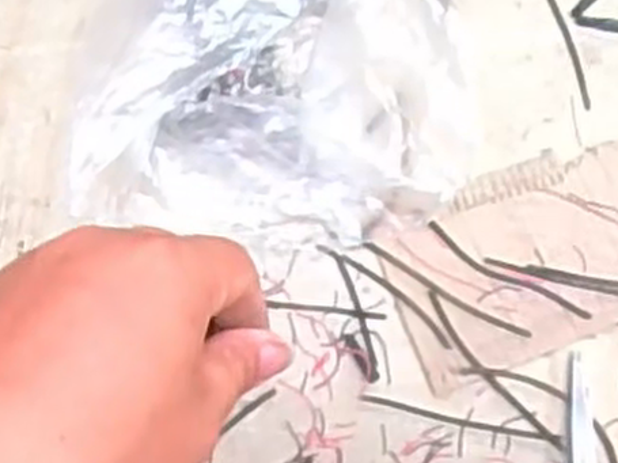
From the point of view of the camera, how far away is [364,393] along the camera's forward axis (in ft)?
2.431

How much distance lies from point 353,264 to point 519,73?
19.9 centimetres

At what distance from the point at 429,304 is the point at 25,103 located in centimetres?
34.4

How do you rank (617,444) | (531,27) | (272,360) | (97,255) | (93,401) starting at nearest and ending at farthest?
(93,401) → (97,255) → (272,360) → (617,444) → (531,27)

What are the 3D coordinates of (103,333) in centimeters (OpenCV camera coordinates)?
(-5.1, 2.5, 26.0)

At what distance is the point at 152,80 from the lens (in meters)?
0.680

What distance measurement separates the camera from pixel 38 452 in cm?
24.1

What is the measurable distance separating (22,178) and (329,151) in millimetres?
233

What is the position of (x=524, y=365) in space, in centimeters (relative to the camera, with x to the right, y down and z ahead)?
(15.2, 9.5, 74.3)

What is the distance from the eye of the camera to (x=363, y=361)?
29.41 inches

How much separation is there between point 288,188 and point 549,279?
0.653 feet

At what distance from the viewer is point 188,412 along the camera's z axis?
27.3 cm

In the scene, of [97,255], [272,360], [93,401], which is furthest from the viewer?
[272,360]

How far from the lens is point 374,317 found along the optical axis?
0.757 m

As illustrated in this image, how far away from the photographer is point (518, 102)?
0.810 metres

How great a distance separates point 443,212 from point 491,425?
0.515 ft

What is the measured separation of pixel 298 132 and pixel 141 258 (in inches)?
18.97

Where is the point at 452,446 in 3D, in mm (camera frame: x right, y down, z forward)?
(100, 149, 730)

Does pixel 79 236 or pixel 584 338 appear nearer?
pixel 79 236

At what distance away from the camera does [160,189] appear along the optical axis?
76.9 cm

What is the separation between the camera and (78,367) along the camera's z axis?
0.829 ft

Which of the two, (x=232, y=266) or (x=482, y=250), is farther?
(x=482, y=250)
